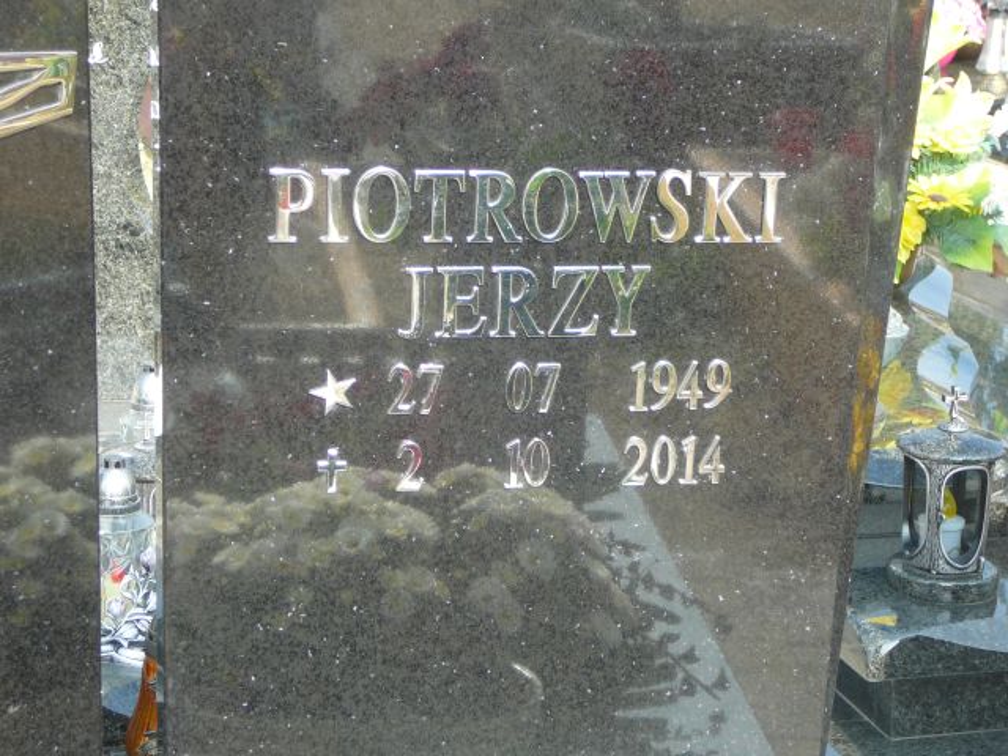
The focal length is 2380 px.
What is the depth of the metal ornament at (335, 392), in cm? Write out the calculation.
Edge pixels: (309, 394), (356, 379)
True span ~ 4.1 cm
Span in the image = sqrt((356 - 309)**2 + (394 - 379)**2) = 49 px
Distance from the camera = focal length * true span / span in the image = 2380 * 4.1 / 49 = 199.1 cm
